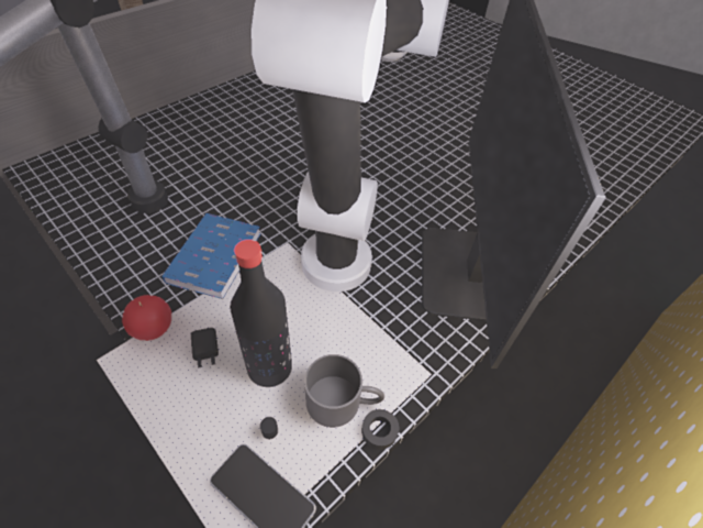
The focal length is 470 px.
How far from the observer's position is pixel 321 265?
0.881 metres

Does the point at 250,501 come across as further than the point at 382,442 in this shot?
No

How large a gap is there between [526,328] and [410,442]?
0.628 meters

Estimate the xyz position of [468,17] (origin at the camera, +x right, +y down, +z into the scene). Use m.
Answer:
(0.422, -0.890, 1.684)

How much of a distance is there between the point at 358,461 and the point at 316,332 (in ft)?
0.753

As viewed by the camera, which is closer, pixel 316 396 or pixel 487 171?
pixel 316 396

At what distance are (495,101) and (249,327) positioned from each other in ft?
1.837

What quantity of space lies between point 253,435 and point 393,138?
809 millimetres

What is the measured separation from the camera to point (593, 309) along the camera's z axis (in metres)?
1.787

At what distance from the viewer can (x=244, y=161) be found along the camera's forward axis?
1118 millimetres

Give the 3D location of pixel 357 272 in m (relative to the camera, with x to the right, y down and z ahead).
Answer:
(0.011, 0.015, 0.876)

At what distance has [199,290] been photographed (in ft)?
2.852

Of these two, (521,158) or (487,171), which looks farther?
(487,171)

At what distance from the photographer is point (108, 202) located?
3.309ft

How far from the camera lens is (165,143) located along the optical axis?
1.146m

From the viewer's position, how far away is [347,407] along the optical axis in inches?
26.63

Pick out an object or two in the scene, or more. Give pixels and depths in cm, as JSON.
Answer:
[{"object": "cap", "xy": [269, 428], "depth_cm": 69.2}, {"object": "bottle", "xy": [260, 320], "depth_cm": 61.2}, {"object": "monitor", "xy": [514, 191], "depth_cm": 64.6}]

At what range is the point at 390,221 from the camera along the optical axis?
101.4 centimetres
